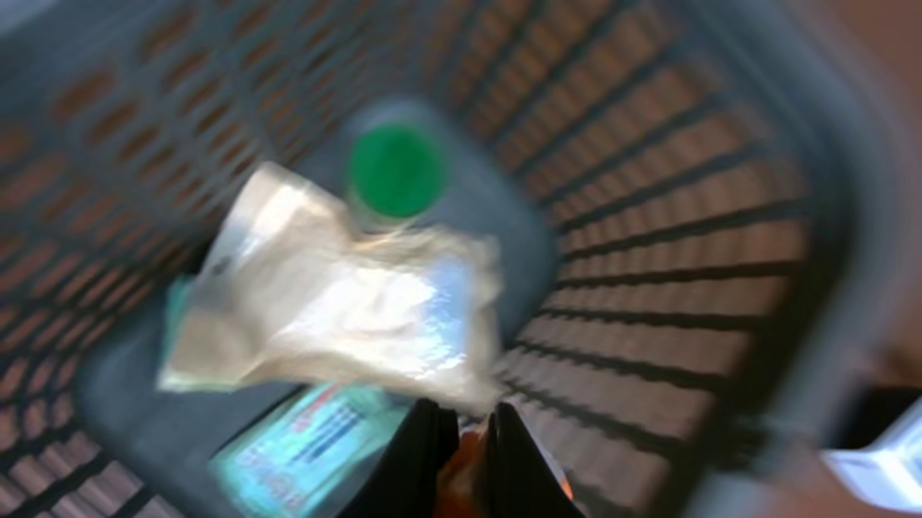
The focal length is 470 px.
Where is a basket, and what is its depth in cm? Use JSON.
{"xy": [636, 117], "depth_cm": 29.5}
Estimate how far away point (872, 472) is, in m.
0.48
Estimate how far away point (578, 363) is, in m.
0.30
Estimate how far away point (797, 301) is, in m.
0.20
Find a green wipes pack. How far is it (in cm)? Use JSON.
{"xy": [285, 462], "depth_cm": 33.3}
